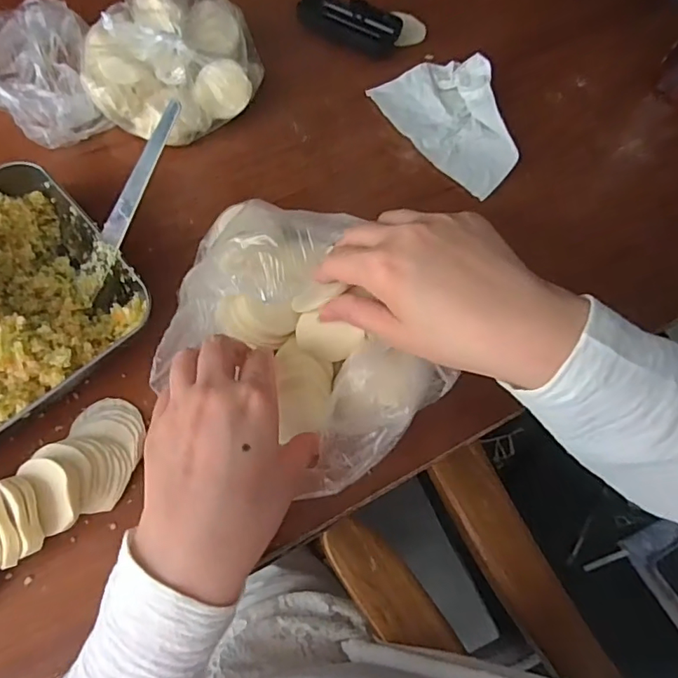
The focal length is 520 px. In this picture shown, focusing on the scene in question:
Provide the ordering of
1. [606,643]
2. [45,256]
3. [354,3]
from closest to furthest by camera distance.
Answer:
[45,256] < [354,3] < [606,643]

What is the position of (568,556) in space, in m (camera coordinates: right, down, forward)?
(0.292, 0.284, 0.727)

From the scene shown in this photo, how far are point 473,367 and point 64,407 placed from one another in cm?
28.1

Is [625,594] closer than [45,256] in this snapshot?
No

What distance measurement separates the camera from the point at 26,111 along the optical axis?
0.427 meters

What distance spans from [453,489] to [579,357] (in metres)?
0.306

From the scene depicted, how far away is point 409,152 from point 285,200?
127 mm

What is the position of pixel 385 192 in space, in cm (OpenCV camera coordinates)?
(3.9, -13.5, 48.0)

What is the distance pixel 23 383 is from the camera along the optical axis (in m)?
0.318

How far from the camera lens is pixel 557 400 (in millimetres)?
275

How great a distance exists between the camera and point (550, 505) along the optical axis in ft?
2.414

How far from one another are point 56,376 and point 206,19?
0.357m

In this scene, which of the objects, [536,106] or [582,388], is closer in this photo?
[582,388]

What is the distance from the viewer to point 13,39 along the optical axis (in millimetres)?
475

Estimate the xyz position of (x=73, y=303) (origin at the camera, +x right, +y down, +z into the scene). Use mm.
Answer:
(-203, -27, 370)

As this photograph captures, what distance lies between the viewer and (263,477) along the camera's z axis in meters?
0.258

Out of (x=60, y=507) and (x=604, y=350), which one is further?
(x=60, y=507)

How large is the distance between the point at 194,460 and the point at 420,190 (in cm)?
33.6

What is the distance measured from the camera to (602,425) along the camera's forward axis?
288mm

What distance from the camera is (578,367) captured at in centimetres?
26.4

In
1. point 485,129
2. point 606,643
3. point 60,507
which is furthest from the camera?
point 606,643

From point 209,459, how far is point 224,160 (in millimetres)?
319

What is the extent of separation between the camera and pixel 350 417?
0.322m
